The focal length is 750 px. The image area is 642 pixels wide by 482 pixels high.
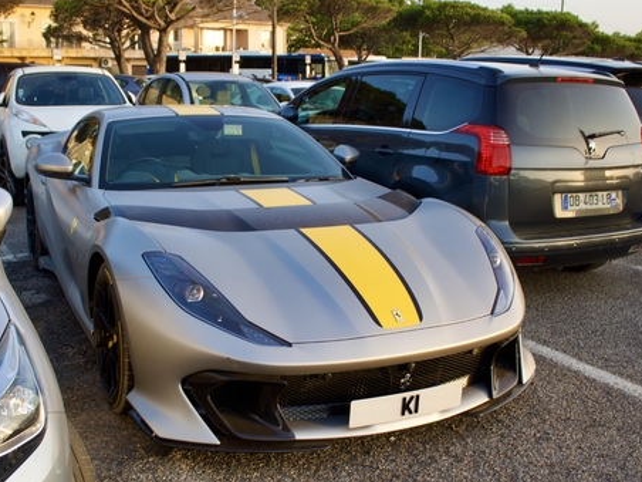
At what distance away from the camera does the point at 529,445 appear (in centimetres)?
310

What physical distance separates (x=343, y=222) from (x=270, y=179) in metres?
0.82

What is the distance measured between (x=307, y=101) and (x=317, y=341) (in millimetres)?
4578

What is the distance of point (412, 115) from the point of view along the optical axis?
214 inches

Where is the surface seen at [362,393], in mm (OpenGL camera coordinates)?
(155, -565, -2783)

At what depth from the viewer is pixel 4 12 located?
132 ft

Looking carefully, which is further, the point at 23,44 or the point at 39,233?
the point at 23,44

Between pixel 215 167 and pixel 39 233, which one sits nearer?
pixel 215 167

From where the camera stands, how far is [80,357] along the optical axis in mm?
3863

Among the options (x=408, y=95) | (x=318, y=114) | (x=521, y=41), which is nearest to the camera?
(x=408, y=95)

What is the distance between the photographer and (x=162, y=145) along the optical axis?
419 cm

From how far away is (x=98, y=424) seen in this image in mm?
3146

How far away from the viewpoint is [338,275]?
296 cm

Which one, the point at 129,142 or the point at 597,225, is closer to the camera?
the point at 129,142

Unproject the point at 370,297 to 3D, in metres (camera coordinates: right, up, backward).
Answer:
(0.19, -0.22, -2.87)

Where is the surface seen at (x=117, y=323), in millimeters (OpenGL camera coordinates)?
(-843, -341, -3055)

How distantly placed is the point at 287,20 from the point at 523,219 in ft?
151

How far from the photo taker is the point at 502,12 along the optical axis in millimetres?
50826

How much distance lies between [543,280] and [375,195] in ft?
7.18

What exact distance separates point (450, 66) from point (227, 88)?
19.7 feet

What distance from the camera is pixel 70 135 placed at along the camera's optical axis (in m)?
5.28

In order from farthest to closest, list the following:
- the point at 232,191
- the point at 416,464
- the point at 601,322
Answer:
the point at 601,322
the point at 232,191
the point at 416,464

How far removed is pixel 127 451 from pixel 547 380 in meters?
2.08
